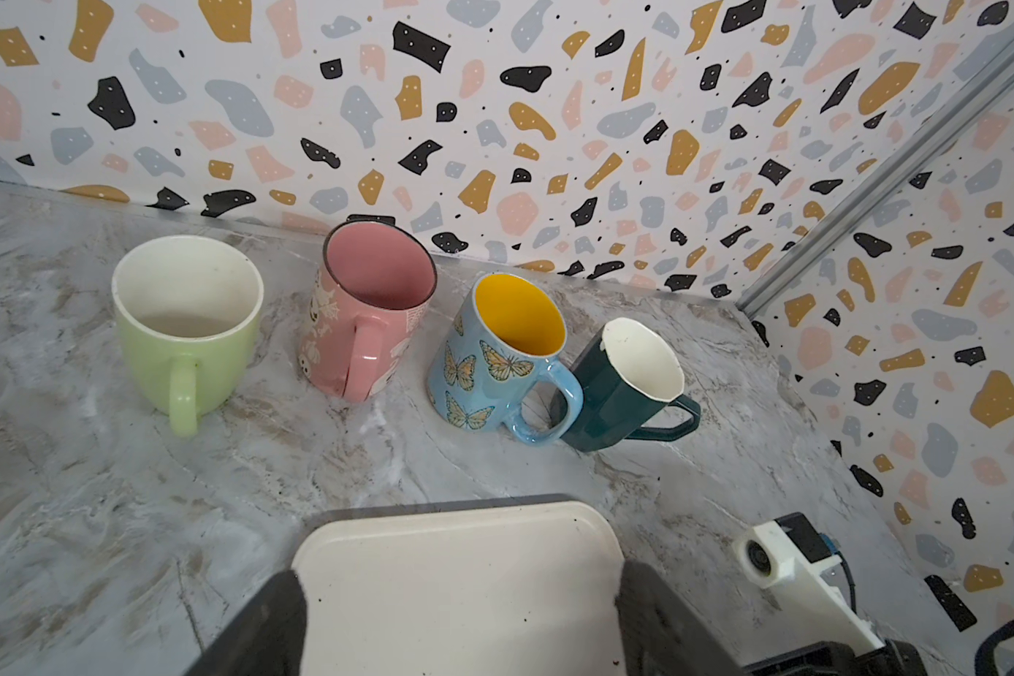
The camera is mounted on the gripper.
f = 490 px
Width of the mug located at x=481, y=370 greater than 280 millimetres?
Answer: nope
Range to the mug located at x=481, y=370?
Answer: Close to 390 millimetres.
